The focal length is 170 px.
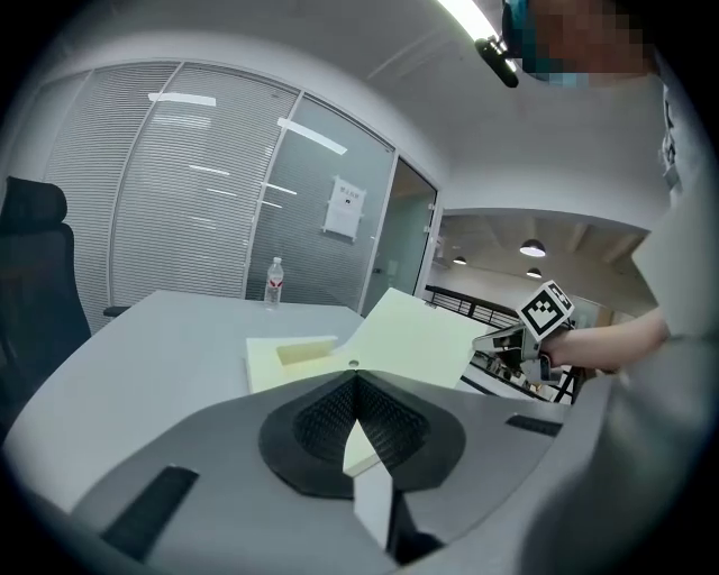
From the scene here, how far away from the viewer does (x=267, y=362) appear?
11.20 inches

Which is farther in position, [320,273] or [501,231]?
[501,231]

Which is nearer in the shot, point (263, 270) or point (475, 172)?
point (263, 270)

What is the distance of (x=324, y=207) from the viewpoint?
129.5cm

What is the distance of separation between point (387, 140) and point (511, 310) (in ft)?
7.462

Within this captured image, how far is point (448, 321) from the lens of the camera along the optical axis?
0.375 meters

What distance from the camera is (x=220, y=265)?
0.981 meters

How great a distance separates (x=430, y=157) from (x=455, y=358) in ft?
8.253

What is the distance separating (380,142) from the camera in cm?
139.1

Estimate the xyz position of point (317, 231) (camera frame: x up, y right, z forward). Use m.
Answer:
(0.476, -0.323, 1.323)

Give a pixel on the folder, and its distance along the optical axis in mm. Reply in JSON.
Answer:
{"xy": [299, 356], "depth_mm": 397}

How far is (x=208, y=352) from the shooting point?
31.3 centimetres

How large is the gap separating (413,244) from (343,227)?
1120 millimetres

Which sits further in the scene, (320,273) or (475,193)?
(475,193)

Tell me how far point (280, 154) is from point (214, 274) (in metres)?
0.991

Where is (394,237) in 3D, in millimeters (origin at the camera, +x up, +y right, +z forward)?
(629, 453, 1946)

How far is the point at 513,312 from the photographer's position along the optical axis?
148.6 centimetres

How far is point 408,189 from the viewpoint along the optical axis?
72.49 inches
